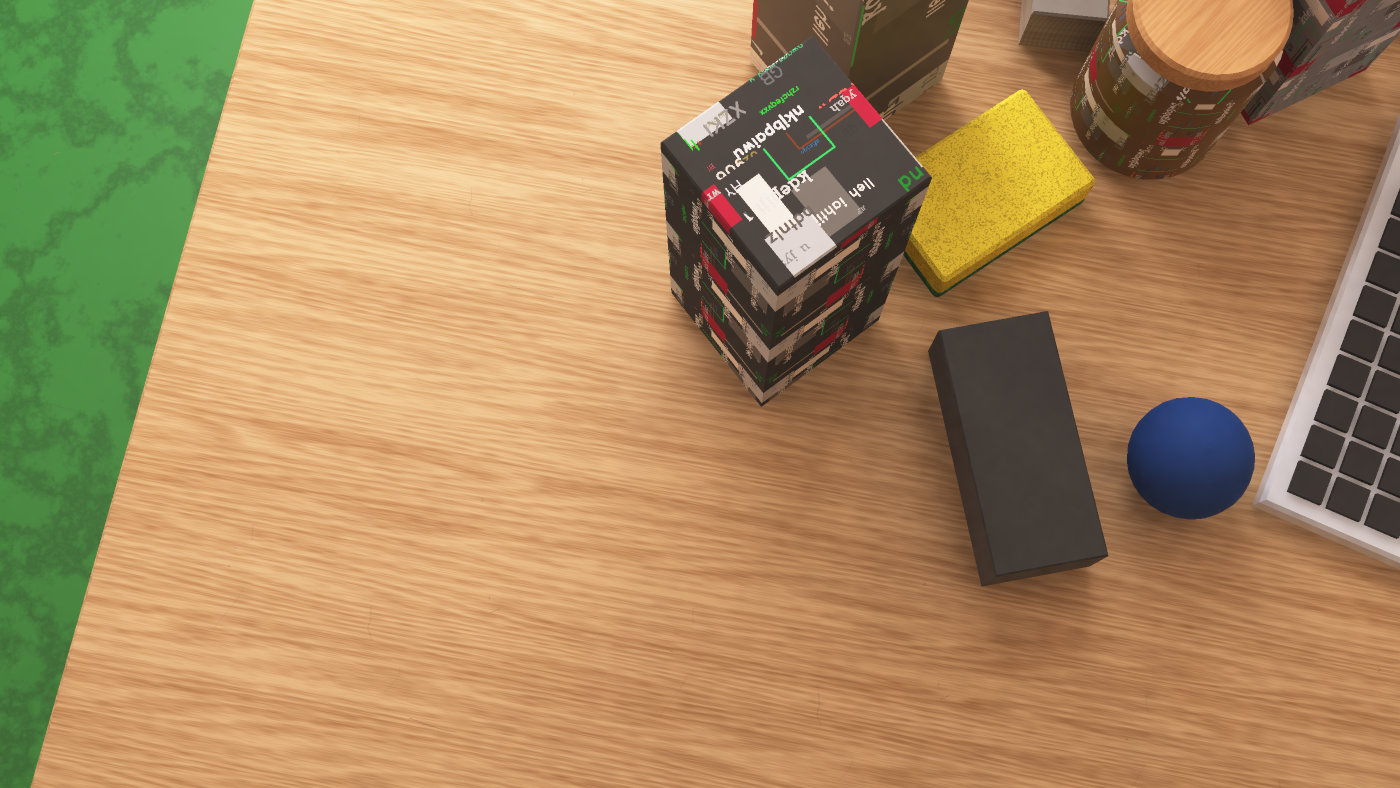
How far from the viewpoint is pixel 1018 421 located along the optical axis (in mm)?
719

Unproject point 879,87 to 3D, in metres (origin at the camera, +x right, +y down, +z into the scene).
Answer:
(0.085, -0.145, 0.741)

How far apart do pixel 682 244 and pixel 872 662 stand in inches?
8.55

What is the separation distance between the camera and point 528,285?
0.78 metres

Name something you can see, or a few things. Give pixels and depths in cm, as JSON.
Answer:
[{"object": "box", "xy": [787, 218], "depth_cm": 58.2}]

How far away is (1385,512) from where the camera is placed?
73.0cm

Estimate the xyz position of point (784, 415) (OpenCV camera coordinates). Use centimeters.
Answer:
(4.1, 1.0, 76.0)

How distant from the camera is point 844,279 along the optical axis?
637mm

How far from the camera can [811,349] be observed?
2.360 ft

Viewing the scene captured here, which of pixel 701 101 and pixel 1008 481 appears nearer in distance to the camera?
pixel 1008 481

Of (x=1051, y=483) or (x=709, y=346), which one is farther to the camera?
(x=709, y=346)

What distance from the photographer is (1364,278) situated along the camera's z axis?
2.494ft

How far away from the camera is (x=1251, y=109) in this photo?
784 millimetres

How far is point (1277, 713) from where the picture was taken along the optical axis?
72.5 centimetres

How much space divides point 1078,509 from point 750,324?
0.586 ft

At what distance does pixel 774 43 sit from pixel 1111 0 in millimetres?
190

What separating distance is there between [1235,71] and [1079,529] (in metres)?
0.21
